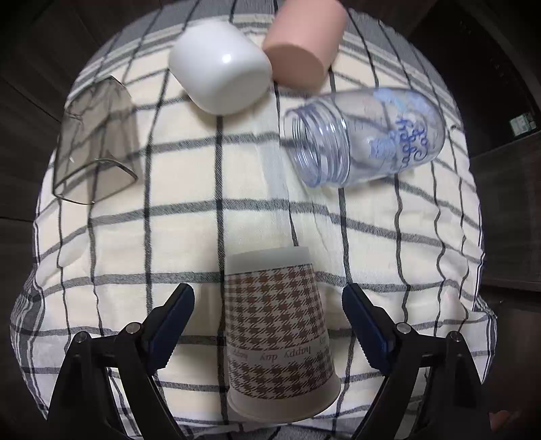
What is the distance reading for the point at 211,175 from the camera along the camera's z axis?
15.0 cm

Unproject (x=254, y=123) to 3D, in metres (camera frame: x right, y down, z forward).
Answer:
(-0.011, -0.086, 0.155)

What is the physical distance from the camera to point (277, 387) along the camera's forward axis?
0.077 meters

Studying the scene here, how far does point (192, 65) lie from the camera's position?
0.334ft

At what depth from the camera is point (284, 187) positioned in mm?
154

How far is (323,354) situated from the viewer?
0.298ft

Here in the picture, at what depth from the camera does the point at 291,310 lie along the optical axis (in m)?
0.094

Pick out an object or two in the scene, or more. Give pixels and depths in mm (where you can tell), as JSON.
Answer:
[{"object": "white cup", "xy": [220, 68], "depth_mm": 101}, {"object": "brown houndstooth paper cup", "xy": [279, 333], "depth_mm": 88}, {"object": "clear bottle", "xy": [365, 135]}, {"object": "smoky square glass", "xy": [95, 142]}, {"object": "pink cup", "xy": [304, 44]}, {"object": "checked cloth", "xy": [189, 237], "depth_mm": 146}]

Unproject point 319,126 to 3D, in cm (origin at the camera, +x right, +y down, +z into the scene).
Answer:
(2.8, -5.7, 10.3)

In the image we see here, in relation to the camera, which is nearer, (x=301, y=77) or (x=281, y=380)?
(x=281, y=380)

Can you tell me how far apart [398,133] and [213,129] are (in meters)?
0.137

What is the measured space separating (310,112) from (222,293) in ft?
0.437

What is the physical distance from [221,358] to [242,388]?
0.065 meters

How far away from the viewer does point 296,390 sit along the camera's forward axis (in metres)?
0.076

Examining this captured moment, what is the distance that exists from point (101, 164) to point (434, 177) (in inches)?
13.34

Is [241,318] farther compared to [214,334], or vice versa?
[214,334]

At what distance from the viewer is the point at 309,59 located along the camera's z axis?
0.386 ft

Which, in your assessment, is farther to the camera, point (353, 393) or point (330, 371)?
point (353, 393)
